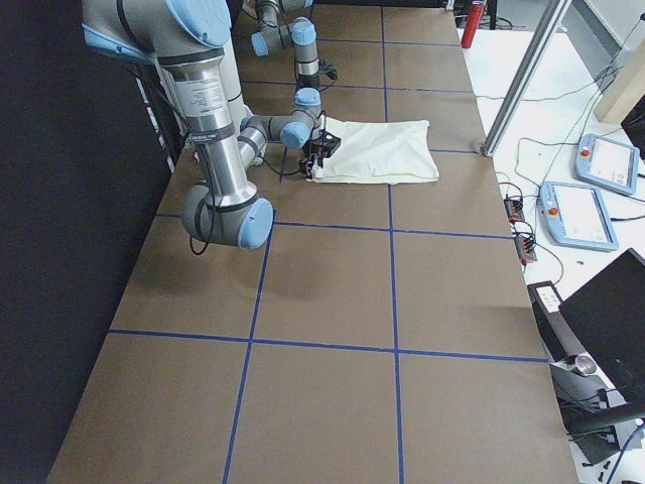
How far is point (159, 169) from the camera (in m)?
1.372
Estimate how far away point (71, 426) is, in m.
0.904
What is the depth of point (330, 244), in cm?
120.2
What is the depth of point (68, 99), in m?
0.863
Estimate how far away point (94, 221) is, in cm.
100.5
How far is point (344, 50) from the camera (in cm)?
187.4
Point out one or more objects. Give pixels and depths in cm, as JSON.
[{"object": "cream long-sleeve cat shirt", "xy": [369, 150], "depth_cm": 145.0}, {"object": "black monitor with stand", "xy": [607, 314], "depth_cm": 86.7}, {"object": "aluminium frame post", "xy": [552, 17], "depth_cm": 101.7}, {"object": "black power strip", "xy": [525, 243], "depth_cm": 128.5}, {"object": "shiny metal cylinder", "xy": [584, 364], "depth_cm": 106.3}, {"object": "red fire extinguisher", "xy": [475, 15], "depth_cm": 195.6}]
